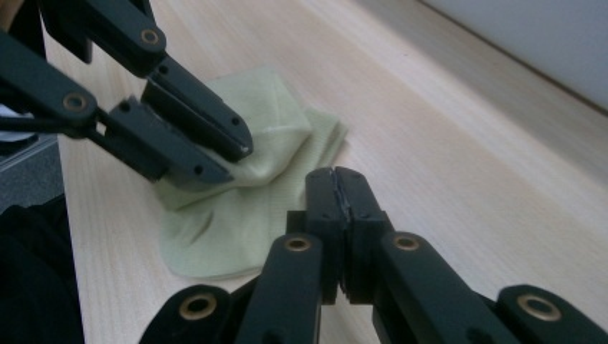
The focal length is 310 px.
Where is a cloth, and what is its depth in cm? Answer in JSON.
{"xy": [237, 230], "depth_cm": 14.4}
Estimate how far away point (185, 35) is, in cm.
23.3
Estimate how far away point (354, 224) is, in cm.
6.5
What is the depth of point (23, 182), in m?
1.066
